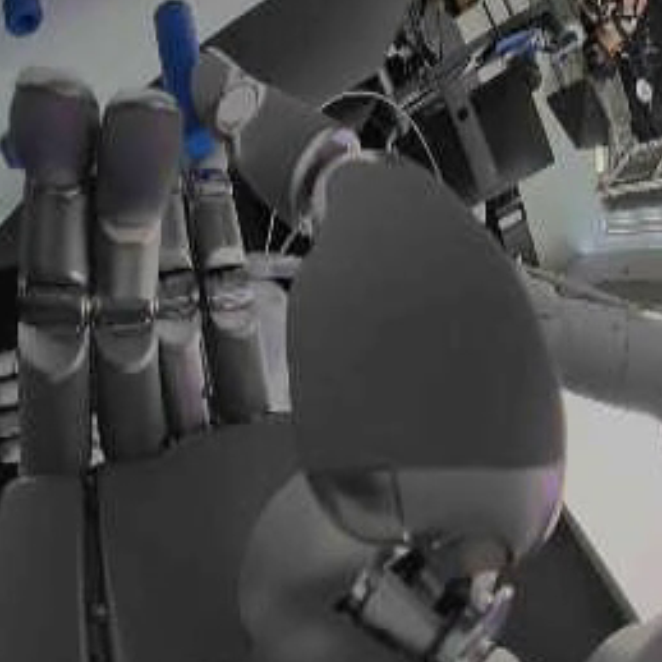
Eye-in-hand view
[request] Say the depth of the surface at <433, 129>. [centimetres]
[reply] 111.8 cm.
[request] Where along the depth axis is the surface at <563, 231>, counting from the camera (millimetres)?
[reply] 3072 mm.
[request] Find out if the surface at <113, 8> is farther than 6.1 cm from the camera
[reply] Yes.
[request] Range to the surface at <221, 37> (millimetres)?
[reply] 190 mm.
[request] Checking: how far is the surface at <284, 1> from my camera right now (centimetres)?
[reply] 19.2 cm.
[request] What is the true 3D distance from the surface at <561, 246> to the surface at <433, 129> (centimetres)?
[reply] 283.1 cm.
